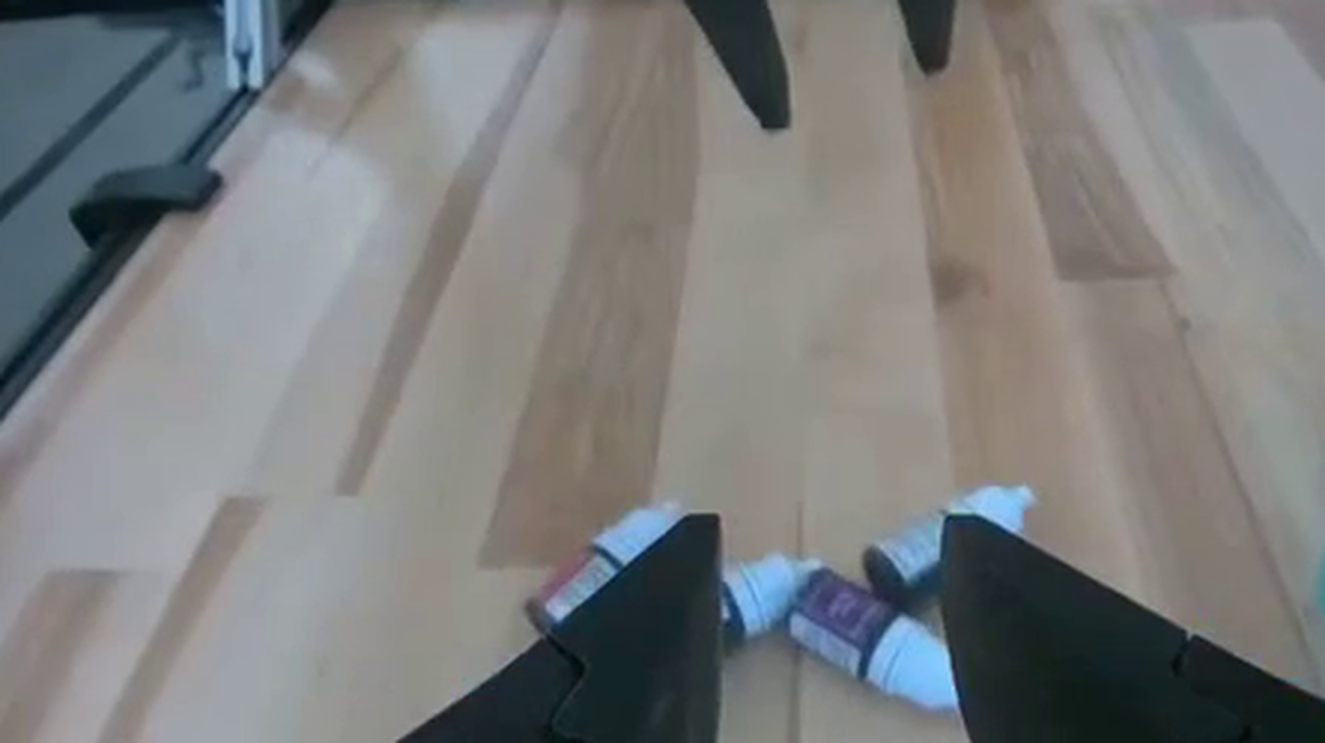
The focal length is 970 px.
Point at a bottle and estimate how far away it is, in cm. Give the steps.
Location: (851, 631)
Edge pixels: (862, 680), (900, 612)
Apparent size = sqrt((900 - 862)^2 + (680 - 612)^2) = 78 px
Real size ≈ 1.8 cm
Distance from the camera = focal length * real size / apparent size = 970 * 1.8 / 78 = 22.4 cm
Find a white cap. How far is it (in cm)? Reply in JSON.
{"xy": [759, 583], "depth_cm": 23.9}
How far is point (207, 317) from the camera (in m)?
0.36
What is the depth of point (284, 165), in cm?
43.6
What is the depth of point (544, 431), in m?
0.30
